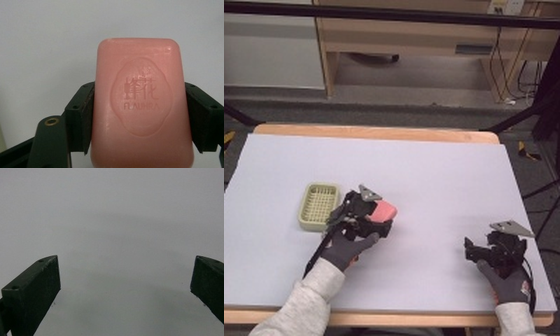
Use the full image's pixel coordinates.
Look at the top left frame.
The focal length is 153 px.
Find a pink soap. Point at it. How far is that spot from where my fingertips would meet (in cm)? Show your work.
Where the fingertips would meet: pixel (134, 94), depth ≈ 11.4 cm
Pink soap: pixel (141, 105), depth ≈ 6.9 cm
Ahead = object depth - fingertip depth = 6.9 - 11.4 = -4.5 cm
Right of the fingertips ≈ -0.1 cm
Down from the fingertips ≈ 0.2 cm
Straight-line distance = √(ahead² + right² + down²) = √((-4.5)² + (-0.1)² + 0.2²) = 4.5 cm
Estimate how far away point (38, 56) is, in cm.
18.2
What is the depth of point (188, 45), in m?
0.20
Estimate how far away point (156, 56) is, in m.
0.08
